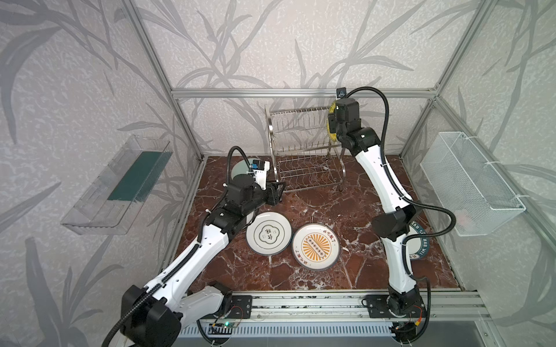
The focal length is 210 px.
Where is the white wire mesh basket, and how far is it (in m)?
(465, 199), 0.807 m
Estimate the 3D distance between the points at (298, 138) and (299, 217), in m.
0.45
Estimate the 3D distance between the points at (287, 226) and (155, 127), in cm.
70.1
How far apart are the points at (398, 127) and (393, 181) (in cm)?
72.2
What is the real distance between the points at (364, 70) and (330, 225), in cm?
69.2
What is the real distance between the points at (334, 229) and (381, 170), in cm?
46.0
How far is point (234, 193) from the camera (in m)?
0.55
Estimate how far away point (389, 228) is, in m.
0.56
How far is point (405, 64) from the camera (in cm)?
89.7
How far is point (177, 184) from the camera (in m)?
1.06
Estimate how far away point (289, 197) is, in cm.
105.9
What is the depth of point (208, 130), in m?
1.15
